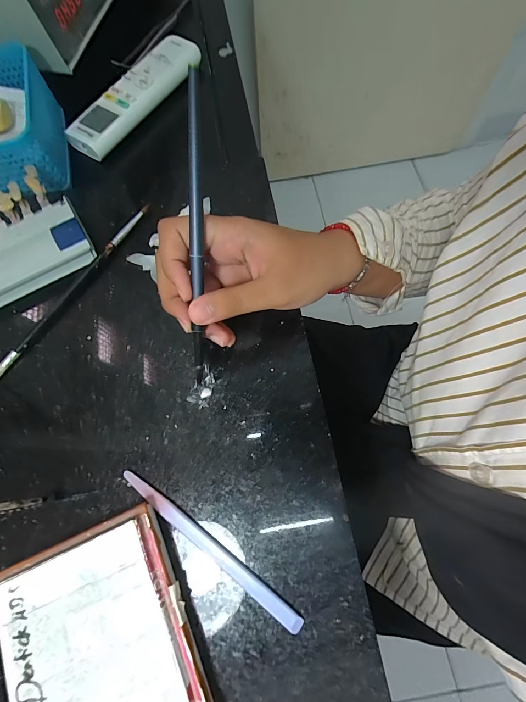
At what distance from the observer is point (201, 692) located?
16.9 cm

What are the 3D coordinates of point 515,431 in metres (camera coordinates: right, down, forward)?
(0.129, 0.041, 0.164)

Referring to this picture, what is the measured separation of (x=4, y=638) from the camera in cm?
17.3

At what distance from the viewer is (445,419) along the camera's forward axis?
0.22 m

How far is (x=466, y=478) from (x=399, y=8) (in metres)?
0.91

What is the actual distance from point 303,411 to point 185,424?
83mm

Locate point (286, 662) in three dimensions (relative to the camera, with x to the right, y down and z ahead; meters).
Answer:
(0.013, 0.178, 0.183)

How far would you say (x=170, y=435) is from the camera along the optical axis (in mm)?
224

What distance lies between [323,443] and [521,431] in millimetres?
109

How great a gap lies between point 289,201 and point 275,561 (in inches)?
52.20

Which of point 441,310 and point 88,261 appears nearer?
point 441,310

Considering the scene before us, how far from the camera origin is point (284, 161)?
1.18 metres

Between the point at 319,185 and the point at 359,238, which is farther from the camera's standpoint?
the point at 319,185

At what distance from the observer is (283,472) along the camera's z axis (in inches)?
8.44

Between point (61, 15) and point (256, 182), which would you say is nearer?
point (256, 182)

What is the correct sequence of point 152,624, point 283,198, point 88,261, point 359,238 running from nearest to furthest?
point 152,624 < point 359,238 < point 88,261 < point 283,198

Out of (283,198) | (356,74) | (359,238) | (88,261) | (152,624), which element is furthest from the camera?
(283,198)

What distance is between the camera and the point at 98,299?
259 mm

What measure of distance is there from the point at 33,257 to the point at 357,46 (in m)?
0.90

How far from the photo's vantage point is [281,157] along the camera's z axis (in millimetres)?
1165

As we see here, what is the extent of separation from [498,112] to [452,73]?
37.2 cm

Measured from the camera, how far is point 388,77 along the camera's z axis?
894 mm

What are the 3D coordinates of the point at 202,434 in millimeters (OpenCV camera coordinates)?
(-42, 58, 223)
